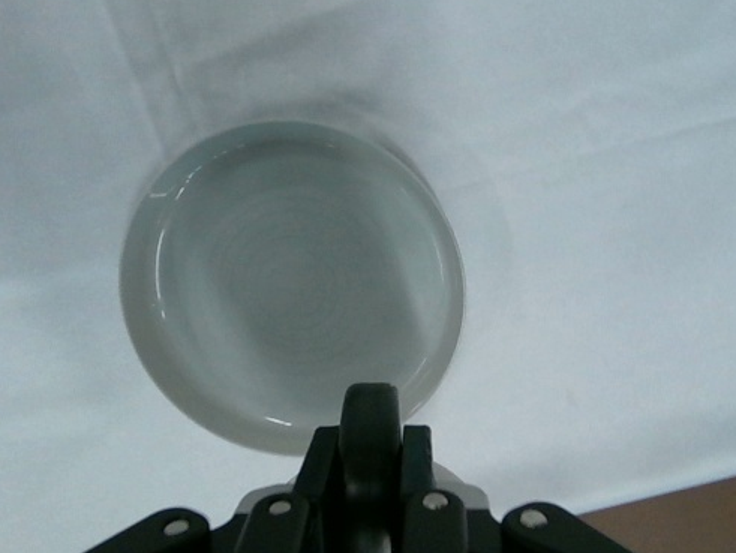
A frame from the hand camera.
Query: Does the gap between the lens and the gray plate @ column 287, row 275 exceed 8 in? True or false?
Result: true
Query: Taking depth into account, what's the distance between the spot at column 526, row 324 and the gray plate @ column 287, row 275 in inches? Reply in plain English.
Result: From the spot at column 526, row 324 to the gray plate @ column 287, row 275 it is 5.2 in.
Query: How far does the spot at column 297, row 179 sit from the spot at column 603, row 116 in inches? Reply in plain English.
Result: The spot at column 297, row 179 lies at a distance from the spot at column 603, row 116 of about 6.3 in.
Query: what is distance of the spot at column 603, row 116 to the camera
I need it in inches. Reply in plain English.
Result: In camera coordinates, the spot at column 603, row 116 has a depth of 11.1 in.
